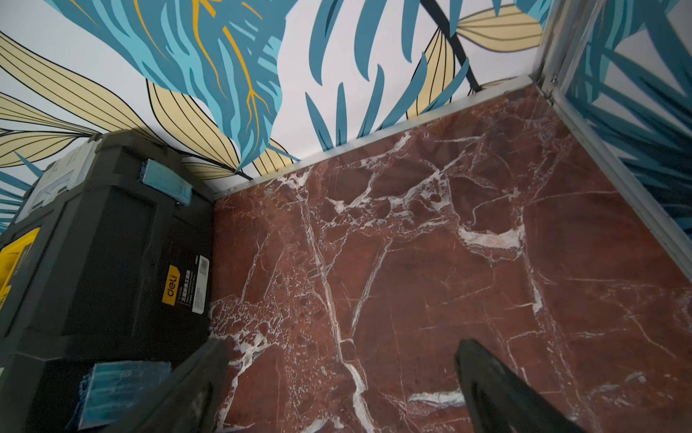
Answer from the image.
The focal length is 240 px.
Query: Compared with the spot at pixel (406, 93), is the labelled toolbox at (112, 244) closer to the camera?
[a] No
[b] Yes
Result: [b] Yes
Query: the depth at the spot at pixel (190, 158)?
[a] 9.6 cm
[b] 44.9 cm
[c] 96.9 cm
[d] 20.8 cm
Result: [b] 44.9 cm
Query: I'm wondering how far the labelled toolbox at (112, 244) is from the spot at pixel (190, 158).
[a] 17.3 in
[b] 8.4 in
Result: [b] 8.4 in
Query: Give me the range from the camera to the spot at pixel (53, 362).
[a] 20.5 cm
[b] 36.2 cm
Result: [a] 20.5 cm
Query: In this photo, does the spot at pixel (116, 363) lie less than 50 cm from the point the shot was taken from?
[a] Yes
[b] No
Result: [a] Yes
